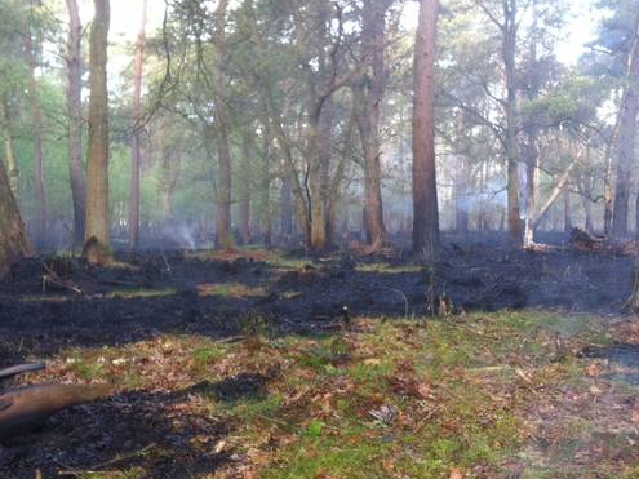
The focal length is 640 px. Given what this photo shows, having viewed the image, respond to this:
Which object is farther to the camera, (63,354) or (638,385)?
(63,354)

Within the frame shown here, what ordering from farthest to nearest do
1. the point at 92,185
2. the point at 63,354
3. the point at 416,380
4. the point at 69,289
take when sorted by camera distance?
the point at 92,185
the point at 69,289
the point at 63,354
the point at 416,380

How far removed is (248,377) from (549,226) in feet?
202

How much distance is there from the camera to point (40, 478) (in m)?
3.14

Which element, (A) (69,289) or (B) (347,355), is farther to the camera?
(A) (69,289)

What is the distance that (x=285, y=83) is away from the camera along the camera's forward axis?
2124 cm

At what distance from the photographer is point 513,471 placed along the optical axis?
341 cm

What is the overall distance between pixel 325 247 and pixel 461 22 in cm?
1841

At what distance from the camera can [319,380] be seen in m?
4.82

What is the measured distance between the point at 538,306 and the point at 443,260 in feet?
23.8

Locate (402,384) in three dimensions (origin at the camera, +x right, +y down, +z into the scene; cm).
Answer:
(59, 104, 466)

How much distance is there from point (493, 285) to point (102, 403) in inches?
280

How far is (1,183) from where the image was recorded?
10.2 m

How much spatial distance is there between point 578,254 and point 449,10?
1334 centimetres

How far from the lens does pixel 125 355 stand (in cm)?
587

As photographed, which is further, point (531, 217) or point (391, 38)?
point (531, 217)

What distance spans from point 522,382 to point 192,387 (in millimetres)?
2432

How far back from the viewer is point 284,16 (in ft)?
46.6

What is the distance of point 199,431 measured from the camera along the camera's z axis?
394cm

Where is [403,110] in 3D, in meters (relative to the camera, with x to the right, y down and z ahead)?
(6.15, -9.52, 47.18)

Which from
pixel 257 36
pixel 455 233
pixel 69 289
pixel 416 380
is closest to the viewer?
pixel 416 380

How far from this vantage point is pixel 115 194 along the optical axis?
40.2 meters

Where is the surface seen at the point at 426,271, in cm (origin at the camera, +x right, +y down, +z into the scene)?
(199, 60, 1200)
